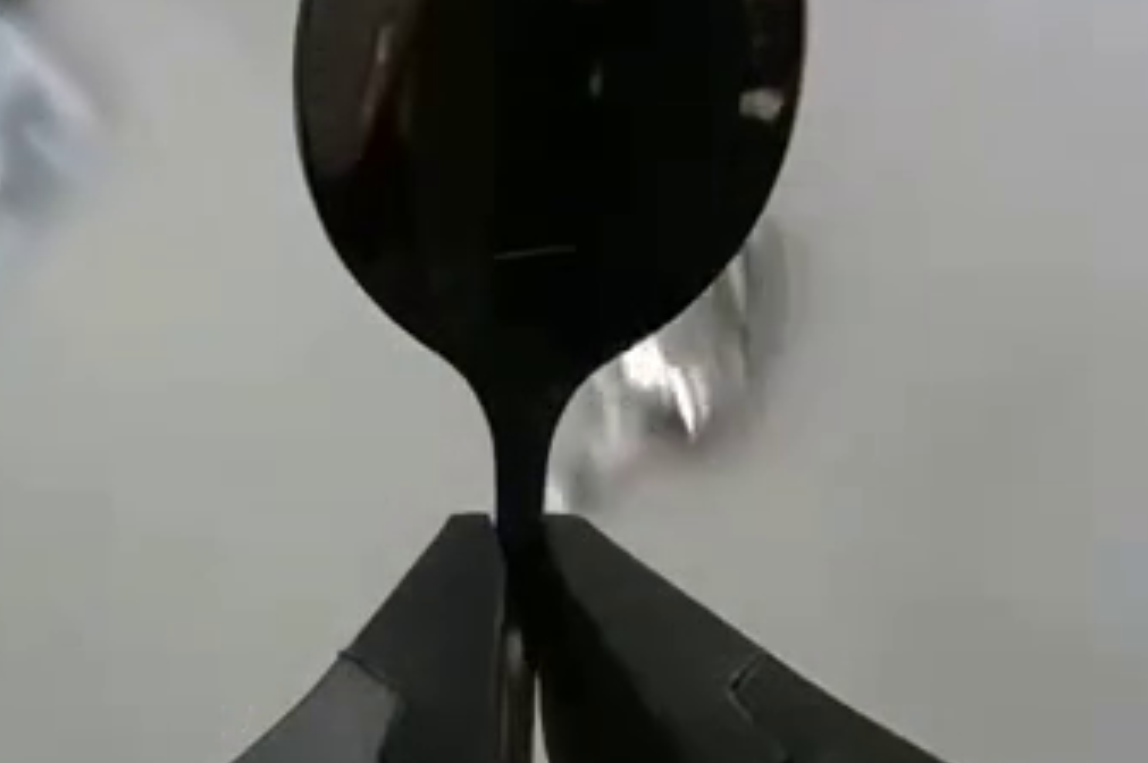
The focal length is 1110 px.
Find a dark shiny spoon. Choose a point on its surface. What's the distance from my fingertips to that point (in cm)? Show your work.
Where the fingertips would meet: pixel (542, 569), depth ≈ 10.9 cm
Dark shiny spoon: pixel (550, 35), depth ≈ 9.0 cm
Ahead = object depth − fingertip depth = 9.0 − 10.9 = -1.9 cm
Right of the fingertips ≈ -0.1 cm
Down from the fingertips ≈ -4.7 cm
Straight-line distance = √(ahead² + right² + down²) = √((-1.9)² + (-0.1)² + (-4.7)²) = 5.1 cm
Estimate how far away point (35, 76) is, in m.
0.382
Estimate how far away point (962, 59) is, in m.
0.240
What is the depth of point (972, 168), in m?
0.230
